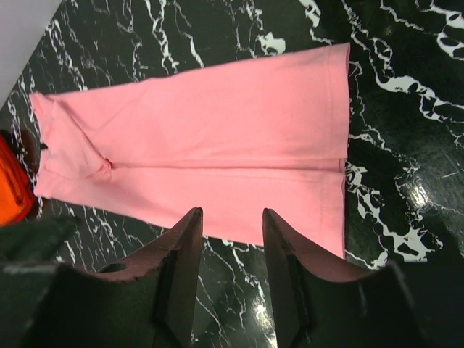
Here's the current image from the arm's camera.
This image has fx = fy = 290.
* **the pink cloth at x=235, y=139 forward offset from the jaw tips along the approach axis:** 18.4 centimeters
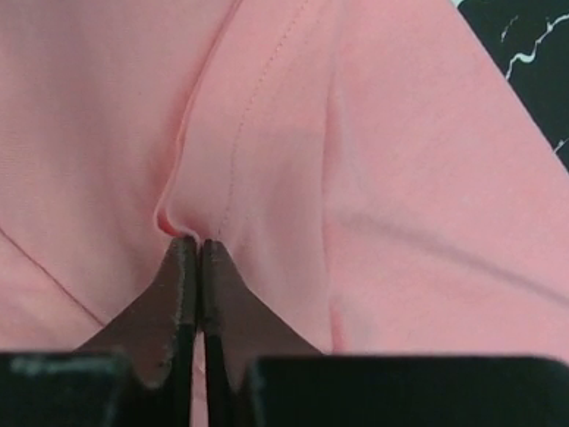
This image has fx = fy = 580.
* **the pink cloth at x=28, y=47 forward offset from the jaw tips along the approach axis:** 3.8 centimeters
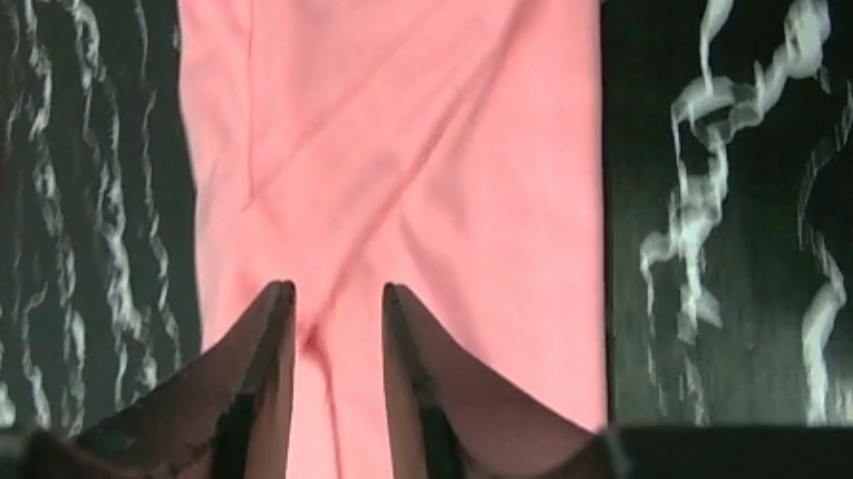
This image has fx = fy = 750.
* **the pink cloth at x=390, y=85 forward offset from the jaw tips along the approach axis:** 15.7 centimeters
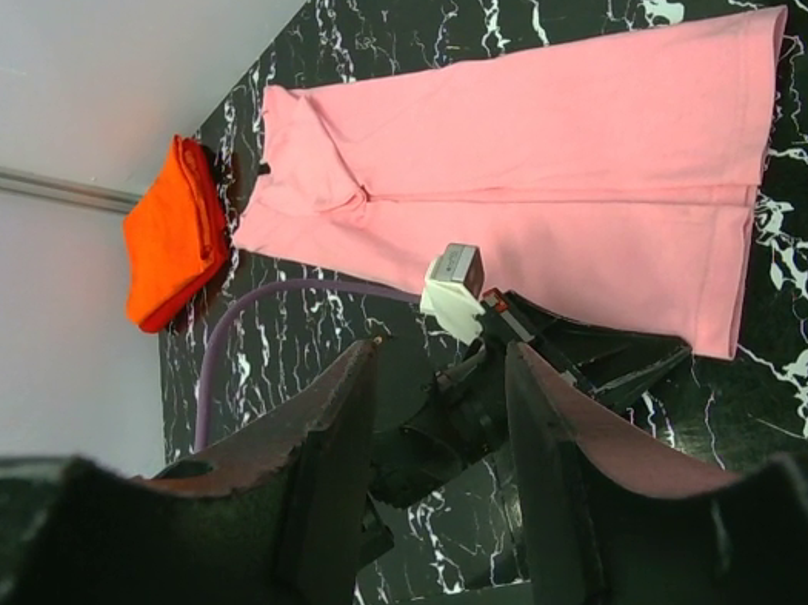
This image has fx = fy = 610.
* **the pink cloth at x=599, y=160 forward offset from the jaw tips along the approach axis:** 27.5 centimeters
